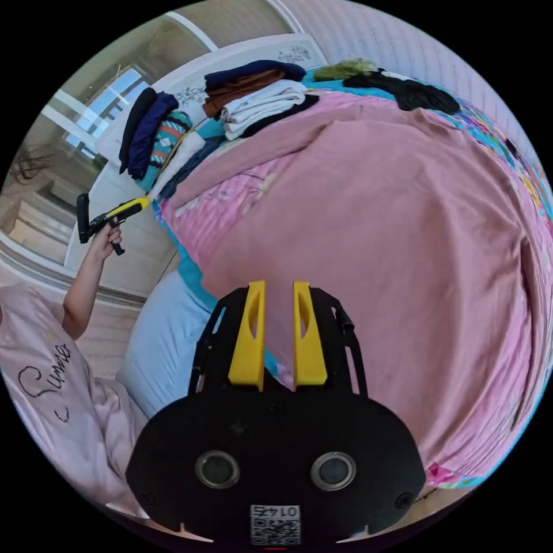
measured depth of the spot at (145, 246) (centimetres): 113
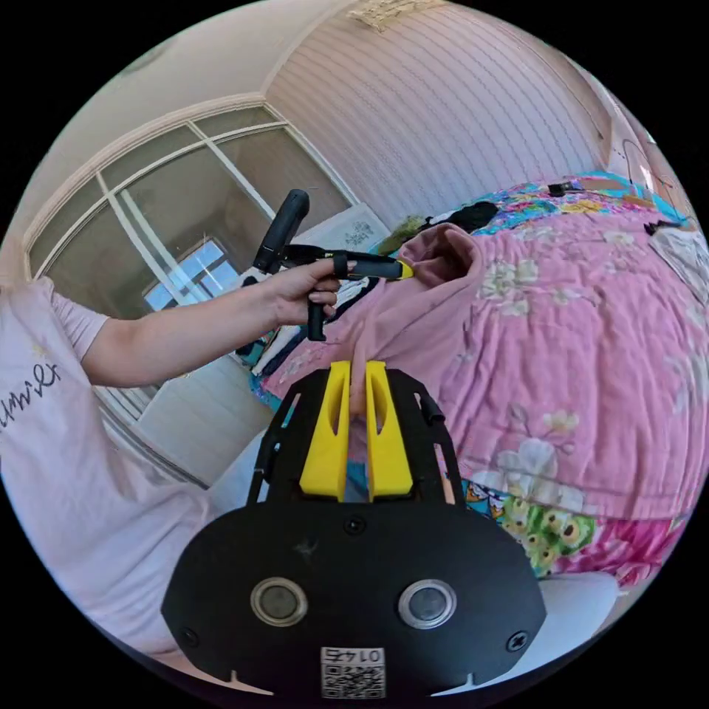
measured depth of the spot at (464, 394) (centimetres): 29
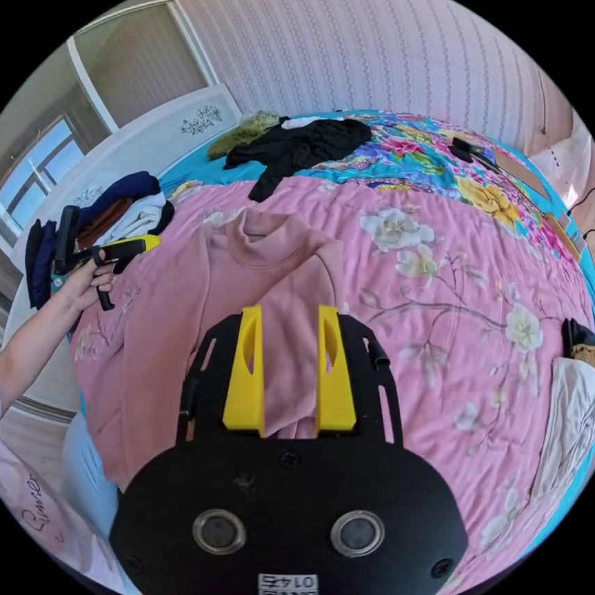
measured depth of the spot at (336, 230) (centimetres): 36
